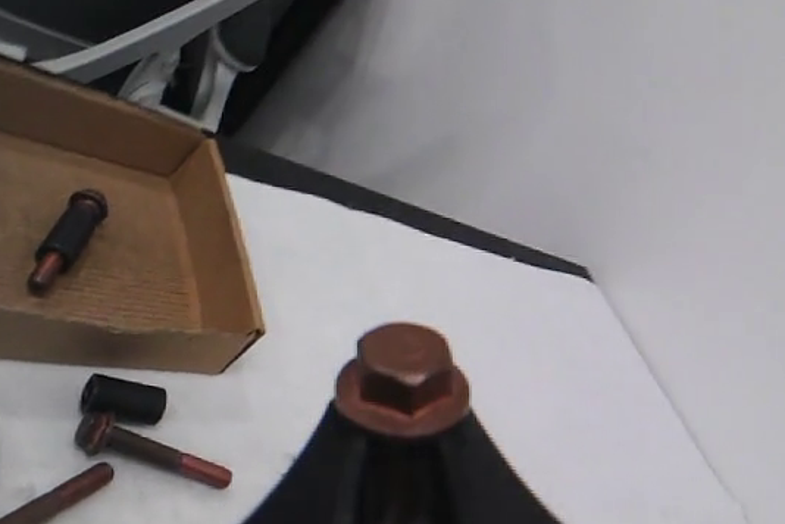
Operator: A person facing toward the camera: which side of the copper-coloured hex bolt @ (x=61, y=248) is the rust-brown bolt @ (x=404, y=390) on for them, left or right?
Robot: left
Operator: To guide a person at the camera from the rust-brown bolt @ (x=404, y=390) to the copper-coloured hex bolt @ (x=61, y=248), do I say go right or left?
Robot: left
